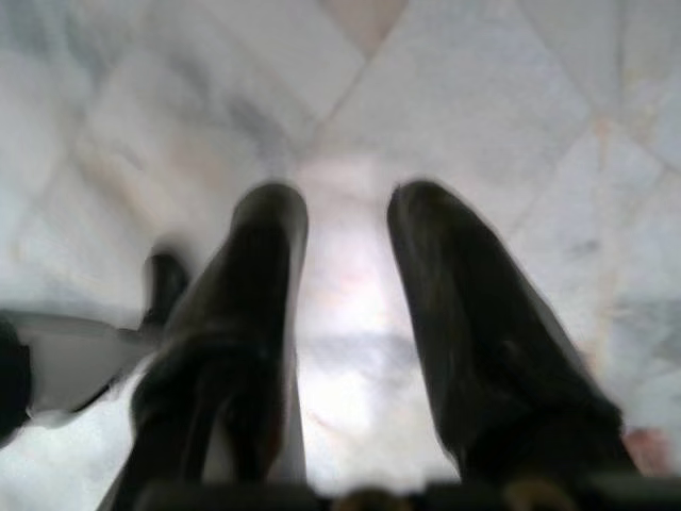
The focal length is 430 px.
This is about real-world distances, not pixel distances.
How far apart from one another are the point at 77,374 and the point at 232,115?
1.226 ft

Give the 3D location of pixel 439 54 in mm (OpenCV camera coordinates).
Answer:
(139, -274, 595)

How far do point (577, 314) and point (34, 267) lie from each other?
2.628 ft

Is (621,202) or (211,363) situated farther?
(621,202)

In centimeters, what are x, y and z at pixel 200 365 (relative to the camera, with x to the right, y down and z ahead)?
(-2.7, 2.2, 8.1)

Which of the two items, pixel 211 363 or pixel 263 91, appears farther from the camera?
pixel 263 91

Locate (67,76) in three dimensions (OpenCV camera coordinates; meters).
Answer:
(-0.364, -0.230, 0.561)

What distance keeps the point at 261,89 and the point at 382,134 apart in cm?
17.8

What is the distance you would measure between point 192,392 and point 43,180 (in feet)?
2.083

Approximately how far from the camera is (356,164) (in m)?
0.601

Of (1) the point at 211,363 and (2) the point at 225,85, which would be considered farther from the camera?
(2) the point at 225,85

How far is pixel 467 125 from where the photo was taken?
0.608 meters

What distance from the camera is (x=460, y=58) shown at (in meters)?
0.598

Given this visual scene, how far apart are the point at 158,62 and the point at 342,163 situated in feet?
0.925

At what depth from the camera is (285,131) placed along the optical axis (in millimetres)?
589

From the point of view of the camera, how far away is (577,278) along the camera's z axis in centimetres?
65.2

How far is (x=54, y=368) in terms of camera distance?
13.41 inches

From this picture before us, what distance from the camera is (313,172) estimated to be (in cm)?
59.8

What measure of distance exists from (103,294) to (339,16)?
1.667 ft

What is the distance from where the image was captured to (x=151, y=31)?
0.563m

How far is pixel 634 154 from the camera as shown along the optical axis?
2.076 ft
